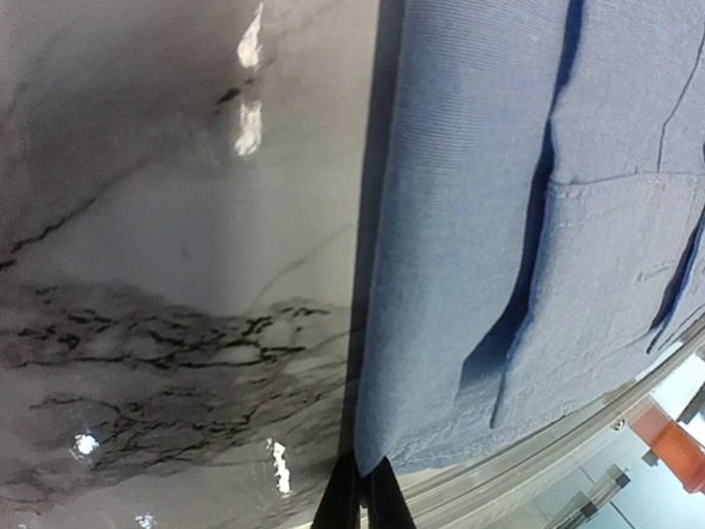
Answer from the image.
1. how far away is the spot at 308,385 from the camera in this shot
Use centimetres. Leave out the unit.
7
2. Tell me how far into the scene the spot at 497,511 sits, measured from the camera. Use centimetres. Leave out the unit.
20
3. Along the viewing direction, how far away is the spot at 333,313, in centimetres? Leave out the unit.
7
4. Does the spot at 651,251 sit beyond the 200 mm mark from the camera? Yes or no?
no
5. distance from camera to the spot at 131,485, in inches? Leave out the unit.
3
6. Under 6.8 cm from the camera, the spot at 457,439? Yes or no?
no
